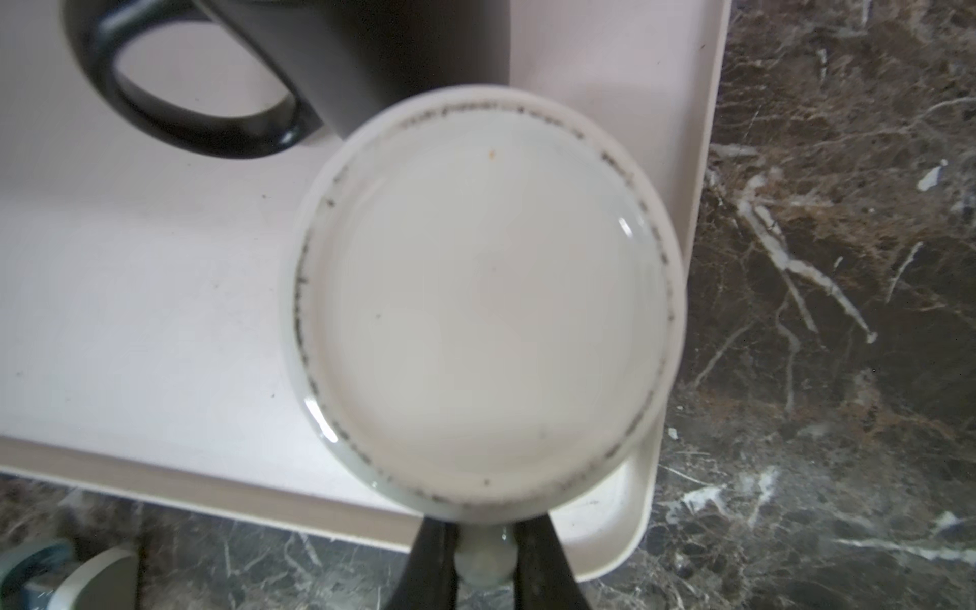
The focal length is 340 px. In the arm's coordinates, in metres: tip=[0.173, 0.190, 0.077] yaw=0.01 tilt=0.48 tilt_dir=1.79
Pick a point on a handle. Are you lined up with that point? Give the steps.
Handle: pixel (103, 24)
Going straight down, the gripper lands at: (483, 496)
Error right in the image ≈ -0.084 m
Error up in the image ≈ 0.111 m
Image right, in the arm's axes = (cos(yaw), sin(yaw)) = (cos(0.01), sin(0.01)) = (1.000, 0.010)
Image up, in the arm's axes = (-sin(yaw), cos(yaw)) = (-0.010, 1.000)
Move = error right × image right + error up × image up = -0.084 × (1.000, 0.010) + 0.111 × (-0.010, 1.000) = (-0.085, 0.110) m
New position = tip + move = (0.173, 0.190) + (-0.085, 0.110) = (0.088, 0.300) m
Distance to move = √((-0.085)² + 0.110²) = 0.139 m
Lined up (within 0.02 m)? 0.139 ≥ 0.02, so no
